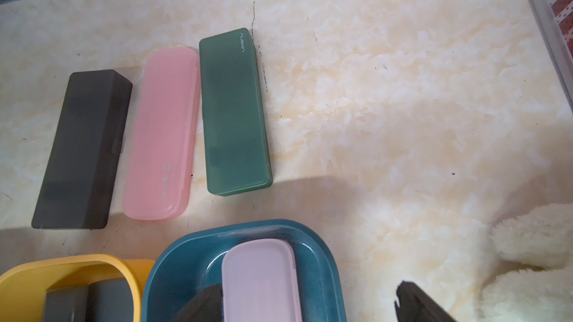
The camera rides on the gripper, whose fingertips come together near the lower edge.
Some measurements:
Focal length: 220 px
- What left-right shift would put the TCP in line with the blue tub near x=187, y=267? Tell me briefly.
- Approximately 12.6 centimeters to the left.
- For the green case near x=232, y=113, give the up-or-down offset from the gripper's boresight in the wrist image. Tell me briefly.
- A correction of 3.6 centimeters up.
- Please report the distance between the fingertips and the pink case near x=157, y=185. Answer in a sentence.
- I'd put it at 25.6 centimeters.
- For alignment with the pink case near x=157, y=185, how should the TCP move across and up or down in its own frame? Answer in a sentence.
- The gripper should go 18.8 centimeters to the left and 3.6 centimeters down.
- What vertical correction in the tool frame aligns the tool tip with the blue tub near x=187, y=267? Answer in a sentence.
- For the arm to point straight at the blue tub near x=187, y=267, its up/down shift in the gripper's own frame is 8.5 centimeters down.
